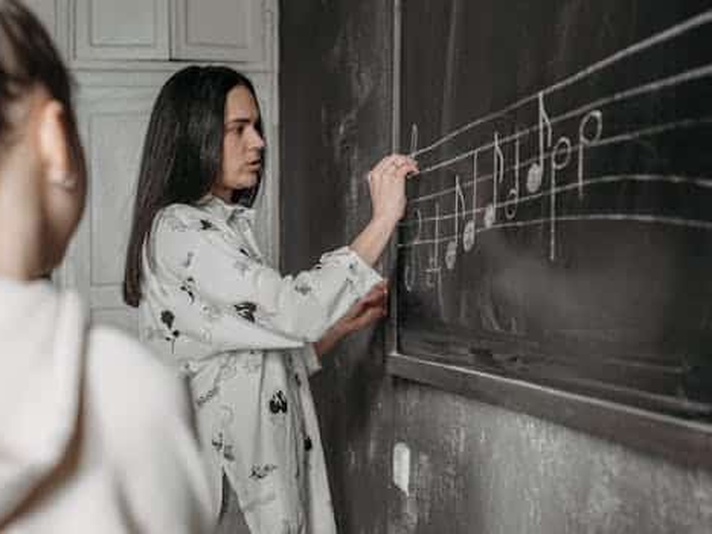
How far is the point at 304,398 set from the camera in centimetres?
180

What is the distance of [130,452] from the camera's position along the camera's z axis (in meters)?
0.59

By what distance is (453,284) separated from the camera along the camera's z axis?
1.45m

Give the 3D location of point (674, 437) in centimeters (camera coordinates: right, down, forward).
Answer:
(27, 14, 80)

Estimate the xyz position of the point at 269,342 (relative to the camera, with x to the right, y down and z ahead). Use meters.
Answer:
(-0.15, 0.13, 1.55)

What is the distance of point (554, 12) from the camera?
3.61 feet

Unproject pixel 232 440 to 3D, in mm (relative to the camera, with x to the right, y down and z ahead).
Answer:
(-228, 319, 1667)

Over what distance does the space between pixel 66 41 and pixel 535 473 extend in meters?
2.88

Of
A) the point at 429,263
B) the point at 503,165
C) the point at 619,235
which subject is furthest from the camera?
the point at 429,263

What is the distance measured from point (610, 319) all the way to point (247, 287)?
739 millimetres

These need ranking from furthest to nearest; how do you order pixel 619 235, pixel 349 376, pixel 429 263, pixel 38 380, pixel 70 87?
pixel 349 376 > pixel 429 263 > pixel 619 235 > pixel 70 87 > pixel 38 380

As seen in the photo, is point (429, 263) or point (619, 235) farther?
point (429, 263)

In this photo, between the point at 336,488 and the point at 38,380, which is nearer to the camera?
the point at 38,380

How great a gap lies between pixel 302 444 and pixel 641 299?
1023 millimetres

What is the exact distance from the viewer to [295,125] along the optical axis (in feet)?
10.6

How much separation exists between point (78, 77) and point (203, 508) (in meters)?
3.19

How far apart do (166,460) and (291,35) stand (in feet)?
9.39

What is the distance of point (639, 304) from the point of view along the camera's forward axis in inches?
33.9

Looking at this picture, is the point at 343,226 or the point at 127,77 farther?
the point at 127,77

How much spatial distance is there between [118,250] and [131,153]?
0.40 meters

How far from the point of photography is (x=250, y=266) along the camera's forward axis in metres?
1.54

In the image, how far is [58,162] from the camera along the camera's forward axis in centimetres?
63

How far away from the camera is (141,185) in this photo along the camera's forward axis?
1717 millimetres
